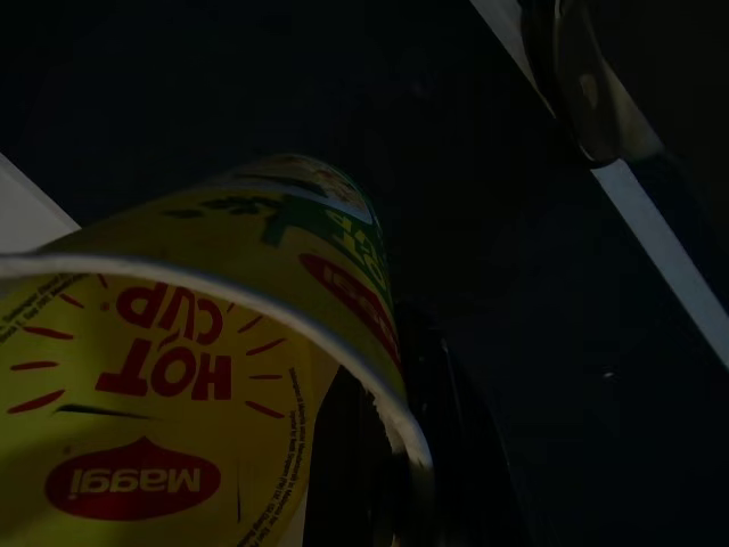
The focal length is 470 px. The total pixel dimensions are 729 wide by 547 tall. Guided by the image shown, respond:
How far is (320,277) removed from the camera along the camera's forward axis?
68mm

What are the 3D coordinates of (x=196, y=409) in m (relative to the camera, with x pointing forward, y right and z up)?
(0.115, -0.043, -0.034)

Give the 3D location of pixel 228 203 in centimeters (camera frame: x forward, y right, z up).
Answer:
(8.0, -2.4, 1.2)

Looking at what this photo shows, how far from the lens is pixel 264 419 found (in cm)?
12.2

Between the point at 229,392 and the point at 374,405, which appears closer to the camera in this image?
the point at 374,405

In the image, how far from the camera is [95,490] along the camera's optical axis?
0.10m

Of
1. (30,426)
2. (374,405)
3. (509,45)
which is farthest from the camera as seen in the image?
(509,45)

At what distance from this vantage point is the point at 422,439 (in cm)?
6.2

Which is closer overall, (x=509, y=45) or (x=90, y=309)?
(x=90, y=309)

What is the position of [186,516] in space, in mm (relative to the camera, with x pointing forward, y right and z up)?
(103, -41, -55)

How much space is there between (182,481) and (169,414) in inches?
0.62

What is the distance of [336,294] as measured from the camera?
0.222 ft

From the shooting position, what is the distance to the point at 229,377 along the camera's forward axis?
0.12 m

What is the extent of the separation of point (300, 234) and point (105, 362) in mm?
61

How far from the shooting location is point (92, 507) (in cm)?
9.5

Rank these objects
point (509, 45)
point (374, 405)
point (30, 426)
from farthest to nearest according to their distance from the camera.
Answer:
point (509, 45) → point (30, 426) → point (374, 405)

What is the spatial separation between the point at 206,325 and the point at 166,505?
0.04m

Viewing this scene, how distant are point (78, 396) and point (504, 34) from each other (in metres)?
0.50

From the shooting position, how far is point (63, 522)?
0.09 metres

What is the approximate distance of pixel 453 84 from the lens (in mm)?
480

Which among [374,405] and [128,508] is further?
[128,508]

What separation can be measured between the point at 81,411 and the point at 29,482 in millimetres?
15
